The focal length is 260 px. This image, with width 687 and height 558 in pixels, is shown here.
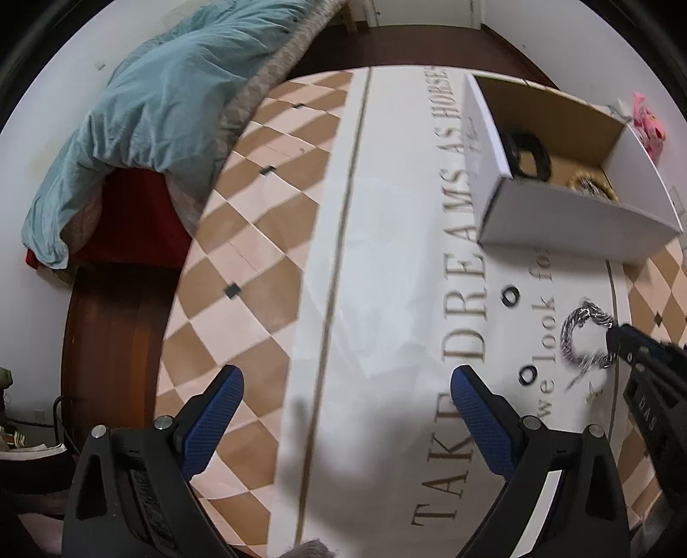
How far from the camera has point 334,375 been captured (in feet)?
0.523

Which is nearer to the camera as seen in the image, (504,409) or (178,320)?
(504,409)

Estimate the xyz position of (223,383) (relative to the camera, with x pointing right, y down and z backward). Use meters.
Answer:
(-0.049, 0.037, -0.093)

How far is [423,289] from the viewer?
0.540ft

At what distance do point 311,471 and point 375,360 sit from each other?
0.087m

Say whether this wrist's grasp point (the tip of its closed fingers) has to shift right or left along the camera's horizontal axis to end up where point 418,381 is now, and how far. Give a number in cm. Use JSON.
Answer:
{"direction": "right", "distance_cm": 4.4}

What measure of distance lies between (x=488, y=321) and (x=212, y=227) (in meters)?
0.244

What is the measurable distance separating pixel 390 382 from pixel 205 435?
11.0 cm

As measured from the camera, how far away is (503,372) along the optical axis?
13.7 centimetres

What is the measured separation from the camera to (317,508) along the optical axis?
0.132 metres

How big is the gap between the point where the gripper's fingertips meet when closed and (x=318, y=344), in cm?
4.1

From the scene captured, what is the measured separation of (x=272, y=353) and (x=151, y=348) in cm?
89.4

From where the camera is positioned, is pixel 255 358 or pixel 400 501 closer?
pixel 400 501

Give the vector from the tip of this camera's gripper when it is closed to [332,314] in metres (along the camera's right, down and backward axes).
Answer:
(-0.008, -0.020, -0.042)

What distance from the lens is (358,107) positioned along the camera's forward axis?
0.784ft

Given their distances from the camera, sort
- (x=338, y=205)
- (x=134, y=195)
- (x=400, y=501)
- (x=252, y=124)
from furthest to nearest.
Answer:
(x=134, y=195), (x=252, y=124), (x=338, y=205), (x=400, y=501)

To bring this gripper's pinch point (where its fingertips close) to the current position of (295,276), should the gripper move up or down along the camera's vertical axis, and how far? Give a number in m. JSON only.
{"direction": "up", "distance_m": 0.046}

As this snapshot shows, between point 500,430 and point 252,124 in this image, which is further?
point 252,124

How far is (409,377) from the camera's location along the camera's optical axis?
0.150 metres

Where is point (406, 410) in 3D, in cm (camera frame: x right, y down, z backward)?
(3.7, 7.1, -14.4)

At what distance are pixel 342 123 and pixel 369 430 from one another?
273mm

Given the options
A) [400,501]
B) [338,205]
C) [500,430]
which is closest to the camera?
[500,430]

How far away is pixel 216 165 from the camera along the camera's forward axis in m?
0.306

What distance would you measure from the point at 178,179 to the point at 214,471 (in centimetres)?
32.6

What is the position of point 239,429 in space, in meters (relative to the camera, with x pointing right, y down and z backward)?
(-0.076, 0.099, -0.160)

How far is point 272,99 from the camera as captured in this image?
0.936 ft

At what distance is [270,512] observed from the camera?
5.31 inches
